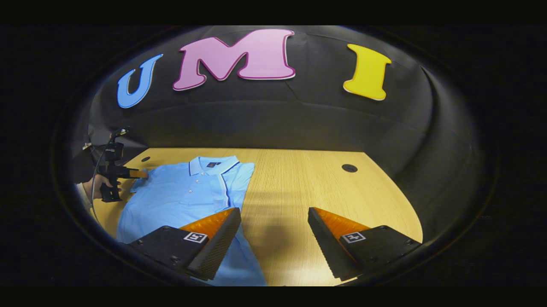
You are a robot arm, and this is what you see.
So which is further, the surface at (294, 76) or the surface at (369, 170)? the surface at (369, 170)
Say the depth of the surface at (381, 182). 0.322 m
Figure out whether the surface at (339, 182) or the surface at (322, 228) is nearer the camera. the surface at (322, 228)
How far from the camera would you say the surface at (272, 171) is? 0.383 m
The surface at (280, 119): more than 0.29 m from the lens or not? yes
